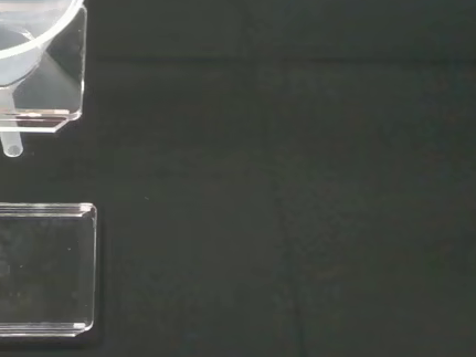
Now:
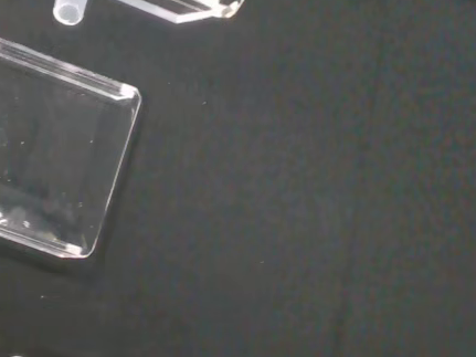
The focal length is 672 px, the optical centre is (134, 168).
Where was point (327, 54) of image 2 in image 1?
[223, 134]
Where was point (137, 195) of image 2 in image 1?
[114, 274]
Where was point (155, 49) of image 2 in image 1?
[97, 173]
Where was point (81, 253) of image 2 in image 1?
[85, 326]
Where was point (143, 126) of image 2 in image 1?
[104, 227]
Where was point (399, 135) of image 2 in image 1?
[295, 170]
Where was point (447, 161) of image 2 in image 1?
[338, 176]
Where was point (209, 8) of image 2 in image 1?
[65, 117]
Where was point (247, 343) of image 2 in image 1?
[229, 351]
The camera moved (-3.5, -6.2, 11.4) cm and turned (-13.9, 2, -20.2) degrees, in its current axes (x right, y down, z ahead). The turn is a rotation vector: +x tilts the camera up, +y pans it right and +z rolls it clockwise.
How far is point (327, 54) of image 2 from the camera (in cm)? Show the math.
Match in image 1: (223, 134)
Lens distortion: small
With the camera's turn undone = (223, 134) rotated by (13.9, -2, 20.2) degrees = (238, 0)
Disparity in x = 238 - 327 = -89 px
Pixels from centre = 238 - 134 = 104 px
Depth = (focal length * move right - pixels from centre * move ahead) / disparity = (672 * (-3.5) - 104 * 11.4) / (-89) = (-2352 - 1185.6) / (-89) = -3537.6 / (-89) = 39.7 cm
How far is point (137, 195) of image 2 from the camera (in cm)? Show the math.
Match in image 1: (114, 274)
Lens distortion: small
With the camera's turn undone = (114, 274) rotated by (13.9, -2, 20.2) degrees = (84, 96)
Disparity in y = 96 - 195 = -99 px
Pixels from centre = 96 - 168 = -72 px
Depth = (focal length * move down - pixels from centre * move ahead) / disparity = (672 * (-6.2) - (-72) * 11.4) / (-99) = (-4166.4 - (-820.8)) / (-99) = -3345.6 / (-99) = 33.8 cm
